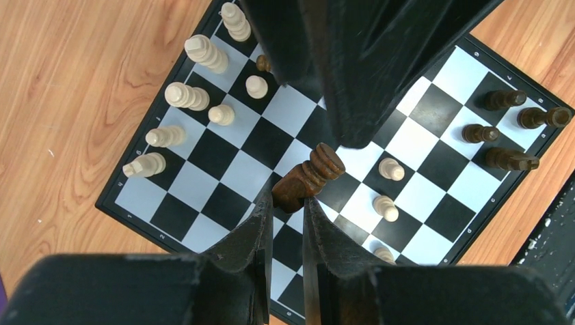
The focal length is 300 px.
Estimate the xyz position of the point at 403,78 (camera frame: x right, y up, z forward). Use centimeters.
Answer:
(3.5, 2.6, 9.0)

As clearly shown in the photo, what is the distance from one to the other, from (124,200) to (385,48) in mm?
241

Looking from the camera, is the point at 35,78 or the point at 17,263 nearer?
the point at 35,78

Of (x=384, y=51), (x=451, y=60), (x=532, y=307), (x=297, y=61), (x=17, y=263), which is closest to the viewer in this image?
(x=532, y=307)

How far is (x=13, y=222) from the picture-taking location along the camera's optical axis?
269mm

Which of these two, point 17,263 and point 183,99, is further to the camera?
point 17,263

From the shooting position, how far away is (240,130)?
0.236m

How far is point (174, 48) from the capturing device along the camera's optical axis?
245 millimetres

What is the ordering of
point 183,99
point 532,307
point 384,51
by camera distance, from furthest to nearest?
point 183,99 > point 384,51 > point 532,307

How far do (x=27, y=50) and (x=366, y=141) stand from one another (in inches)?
11.71

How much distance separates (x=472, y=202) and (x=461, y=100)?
8.4 centimetres

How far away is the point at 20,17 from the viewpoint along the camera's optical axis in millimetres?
245

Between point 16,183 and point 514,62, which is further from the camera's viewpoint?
point 16,183

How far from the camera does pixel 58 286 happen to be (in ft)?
0.107

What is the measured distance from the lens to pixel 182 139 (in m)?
0.235

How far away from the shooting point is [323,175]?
131 millimetres

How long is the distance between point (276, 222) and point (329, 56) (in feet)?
0.621

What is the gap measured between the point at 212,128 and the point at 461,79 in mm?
199

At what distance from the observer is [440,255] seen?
245 millimetres

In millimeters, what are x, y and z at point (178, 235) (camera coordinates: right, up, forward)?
(-92, -62, 250)

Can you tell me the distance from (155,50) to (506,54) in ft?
0.948

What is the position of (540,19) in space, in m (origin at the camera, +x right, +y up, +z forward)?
(0.204, 0.116, 0.234)

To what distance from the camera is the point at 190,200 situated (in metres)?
0.245
